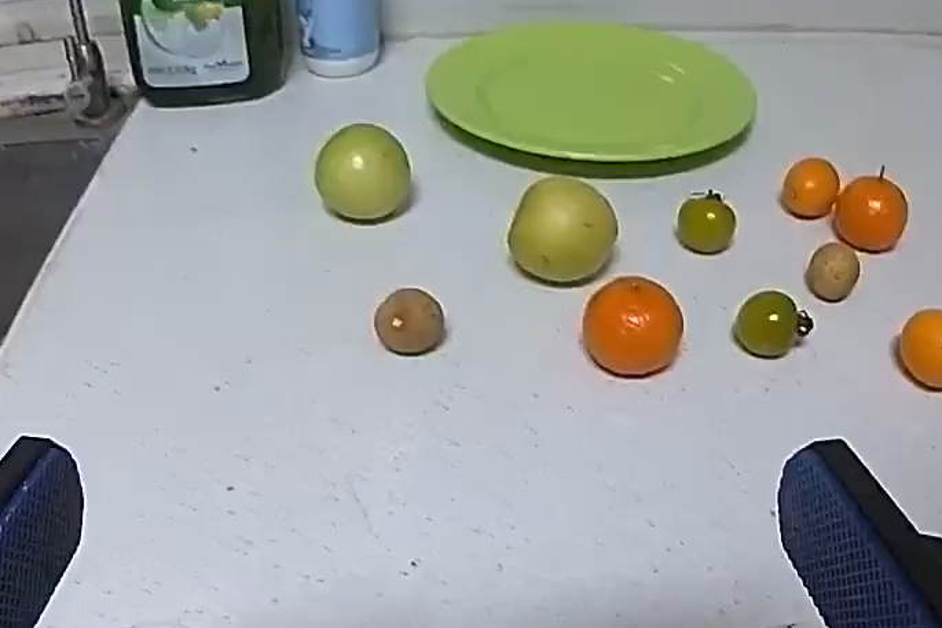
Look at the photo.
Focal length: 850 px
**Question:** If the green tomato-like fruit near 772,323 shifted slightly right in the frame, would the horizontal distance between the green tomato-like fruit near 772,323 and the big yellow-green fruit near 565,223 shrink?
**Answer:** no

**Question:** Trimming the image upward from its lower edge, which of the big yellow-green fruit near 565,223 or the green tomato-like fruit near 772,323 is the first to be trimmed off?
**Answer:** the green tomato-like fruit

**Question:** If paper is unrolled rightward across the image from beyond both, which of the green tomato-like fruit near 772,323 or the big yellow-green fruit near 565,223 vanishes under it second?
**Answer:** the green tomato-like fruit

